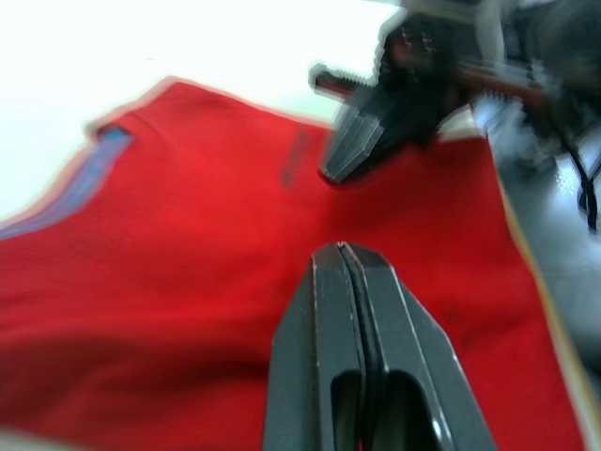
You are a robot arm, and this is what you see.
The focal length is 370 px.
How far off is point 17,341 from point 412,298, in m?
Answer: ~0.115 m
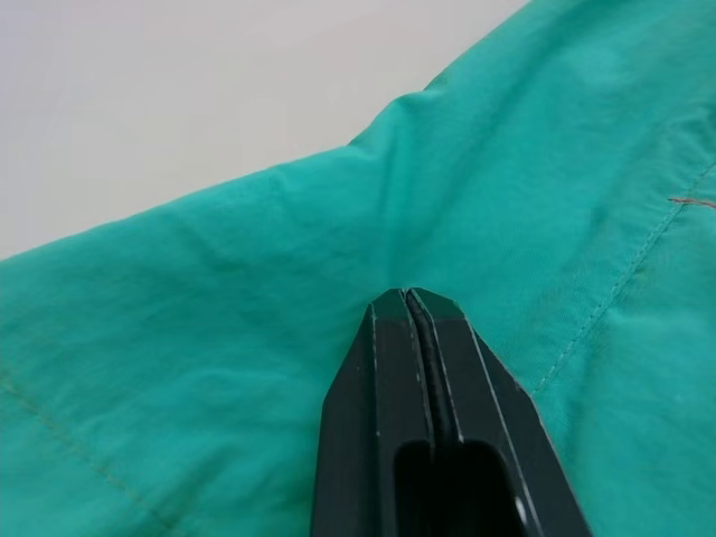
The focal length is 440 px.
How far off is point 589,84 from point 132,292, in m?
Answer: ~0.120 m
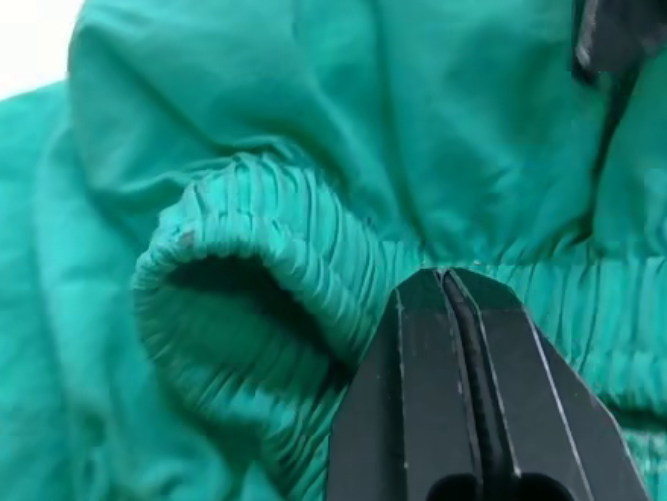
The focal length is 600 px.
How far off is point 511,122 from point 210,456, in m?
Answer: ~0.074 m
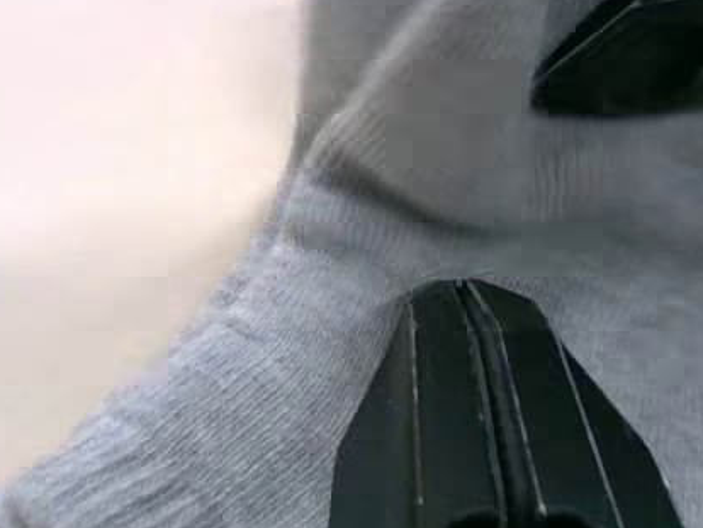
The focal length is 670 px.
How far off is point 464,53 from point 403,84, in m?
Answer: ~0.009 m
